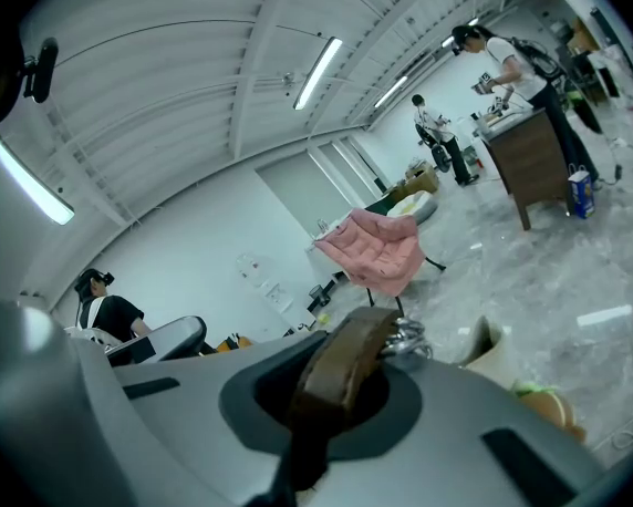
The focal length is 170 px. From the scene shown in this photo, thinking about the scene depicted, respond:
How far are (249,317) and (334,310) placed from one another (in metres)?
1.15

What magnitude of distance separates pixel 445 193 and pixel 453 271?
2174mm

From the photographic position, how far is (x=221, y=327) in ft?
6.36

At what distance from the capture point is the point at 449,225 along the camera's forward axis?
63.27 inches

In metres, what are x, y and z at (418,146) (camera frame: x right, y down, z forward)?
(3.005, -3.200, 3.958)

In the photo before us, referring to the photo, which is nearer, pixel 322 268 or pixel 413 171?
pixel 322 268

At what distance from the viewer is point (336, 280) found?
2.80 metres

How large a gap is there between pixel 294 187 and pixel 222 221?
153.0 centimetres

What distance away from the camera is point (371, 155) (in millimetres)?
4359

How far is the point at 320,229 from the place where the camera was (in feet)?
10.23

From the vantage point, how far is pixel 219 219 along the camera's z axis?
88.62 inches

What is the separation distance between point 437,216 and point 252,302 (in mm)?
2877

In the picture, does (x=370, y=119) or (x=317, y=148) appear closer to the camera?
(x=317, y=148)

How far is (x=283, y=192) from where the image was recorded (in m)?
3.00

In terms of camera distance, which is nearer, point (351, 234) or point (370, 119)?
point (351, 234)

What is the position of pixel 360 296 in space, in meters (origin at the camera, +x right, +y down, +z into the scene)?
(0.517, 0.508, 1.906)

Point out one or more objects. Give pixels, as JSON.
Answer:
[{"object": "metal buckle", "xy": [413, 337]}]

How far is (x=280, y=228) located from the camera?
104.37 inches
